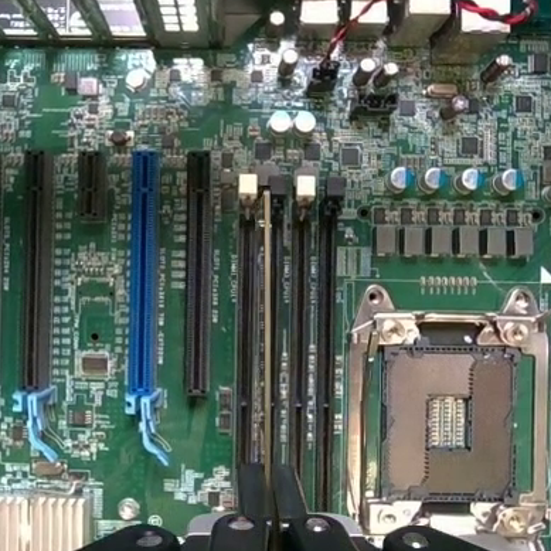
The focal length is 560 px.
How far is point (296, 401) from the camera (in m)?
0.21
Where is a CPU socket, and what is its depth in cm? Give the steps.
Location: (446, 407)
Edges: (445, 516), (449, 312)
Size in the image = √((449 - 445)² + (516 - 312)²) = 204 px
Real size ≈ 7.8 cm
Depth = focal length × real size / size in the image = 560 × 7.8 / 204 = 21.4 cm
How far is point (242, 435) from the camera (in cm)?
21.4
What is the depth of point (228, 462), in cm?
21.5
